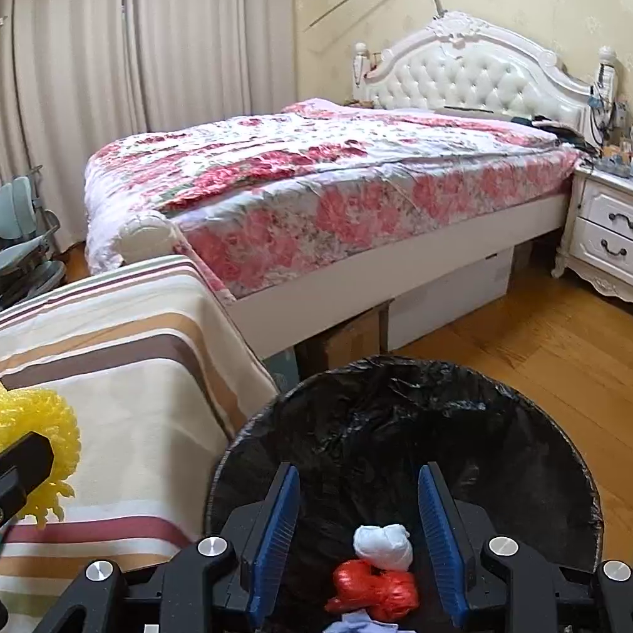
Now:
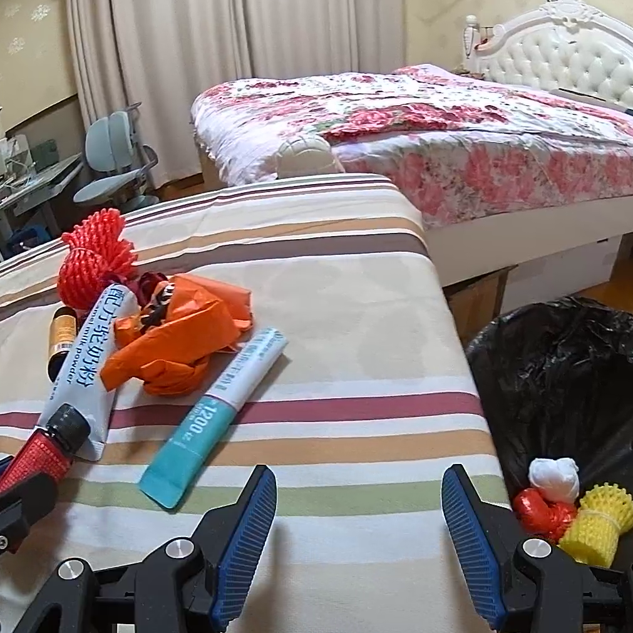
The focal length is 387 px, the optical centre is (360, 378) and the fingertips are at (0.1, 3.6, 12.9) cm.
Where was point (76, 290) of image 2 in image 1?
out of view
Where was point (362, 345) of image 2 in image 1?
[85, 472]
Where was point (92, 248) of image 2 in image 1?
out of view
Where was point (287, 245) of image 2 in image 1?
[68, 363]
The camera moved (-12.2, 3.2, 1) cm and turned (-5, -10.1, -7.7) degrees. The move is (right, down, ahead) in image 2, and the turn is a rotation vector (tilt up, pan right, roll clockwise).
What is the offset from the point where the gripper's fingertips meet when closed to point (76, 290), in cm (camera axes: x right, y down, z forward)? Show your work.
In image 1: out of view, so can't triangulate
Estimated depth ≈ 20.1 cm
Right of the camera ≈ -18.9 cm
Down from the camera ≈ -5.9 cm
Offset = (right, down, depth) − fingertips = (-18.9, -5.9, 20.1) − (0.1, 3.6, 12.9) = (-19.0, -9.5, 7.2) cm
Between the fingers? no
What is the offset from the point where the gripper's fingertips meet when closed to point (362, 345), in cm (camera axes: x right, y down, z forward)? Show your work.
In image 1: (85, 472)
Lens distortion: too large to triangulate
Estimated depth ≈ 18.3 cm
Right of the camera = (x − centre x) × depth / focal length = (362 − 360) × 18.3 / 387 = 0.1 cm
Down from the camera = (y − centre y) × depth / focal length = (345 − 378) × 18.3 / 387 = -1.6 cm
Offset = (right, down, depth) − fingertips = (0.1, -1.6, 18.3) − (0.1, 3.6, 12.9) = (0.0, -5.2, 5.4) cm
Between the fingers? no
